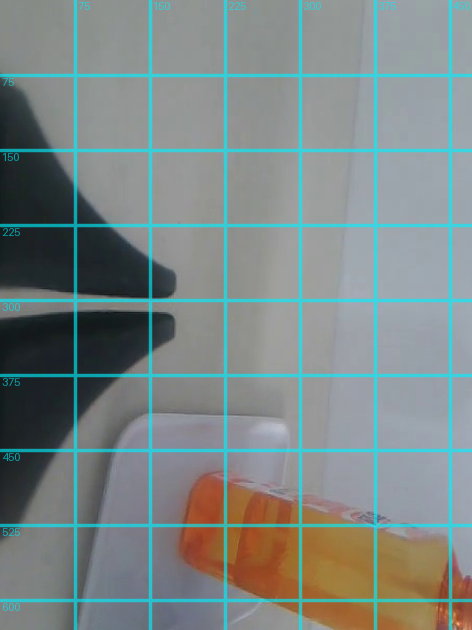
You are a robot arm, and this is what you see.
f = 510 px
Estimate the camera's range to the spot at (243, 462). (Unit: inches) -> 19.7 in or so.
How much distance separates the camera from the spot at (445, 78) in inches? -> About 23.5 in.
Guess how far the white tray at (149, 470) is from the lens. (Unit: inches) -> Close to 15.3 in.
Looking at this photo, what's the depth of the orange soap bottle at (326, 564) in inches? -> Estimated at 13.4 in.
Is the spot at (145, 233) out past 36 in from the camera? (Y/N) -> N
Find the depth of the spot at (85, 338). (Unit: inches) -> 3.0 in, roughly.
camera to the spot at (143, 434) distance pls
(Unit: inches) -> About 15.0 in.
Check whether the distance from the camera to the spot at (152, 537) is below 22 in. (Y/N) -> Y
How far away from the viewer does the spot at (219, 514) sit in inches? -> Approximately 15.9 in.
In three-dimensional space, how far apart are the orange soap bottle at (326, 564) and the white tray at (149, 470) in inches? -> Best guess: 5.6 in.
